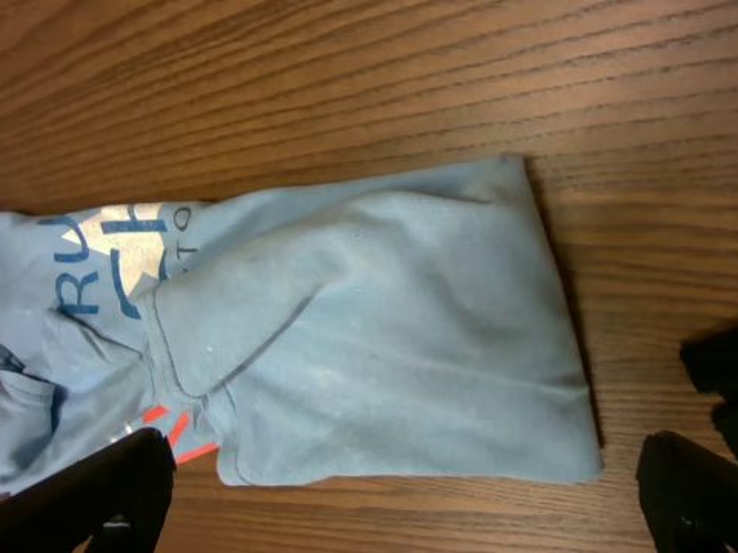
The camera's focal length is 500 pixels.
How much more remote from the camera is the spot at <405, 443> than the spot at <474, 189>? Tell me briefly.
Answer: Estimated 34mm.
